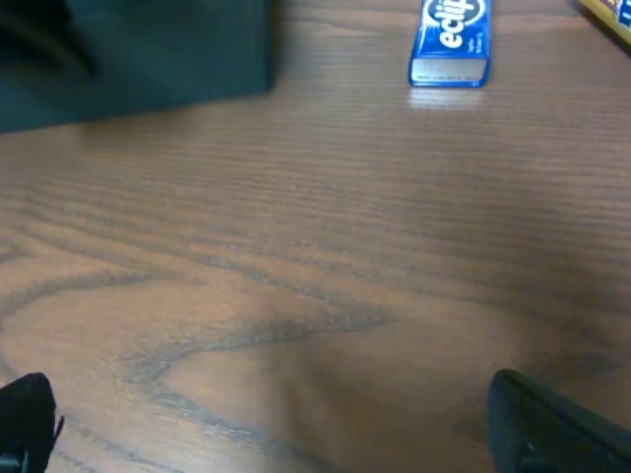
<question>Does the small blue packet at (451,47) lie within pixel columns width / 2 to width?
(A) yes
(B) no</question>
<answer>A</answer>
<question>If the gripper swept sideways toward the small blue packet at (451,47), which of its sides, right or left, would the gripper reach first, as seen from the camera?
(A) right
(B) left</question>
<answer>B</answer>
